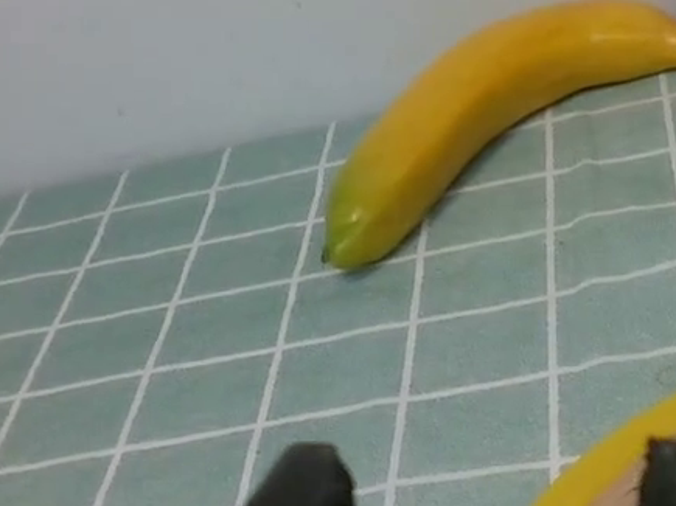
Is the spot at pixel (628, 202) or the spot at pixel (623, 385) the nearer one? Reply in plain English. Looks like the spot at pixel (623, 385).
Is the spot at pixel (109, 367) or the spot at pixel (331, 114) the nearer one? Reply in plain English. Looks like the spot at pixel (109, 367).
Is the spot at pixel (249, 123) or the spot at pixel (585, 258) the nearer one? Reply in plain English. Looks like the spot at pixel (585, 258).
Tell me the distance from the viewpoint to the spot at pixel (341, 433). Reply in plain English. Depth: 0.420 metres.
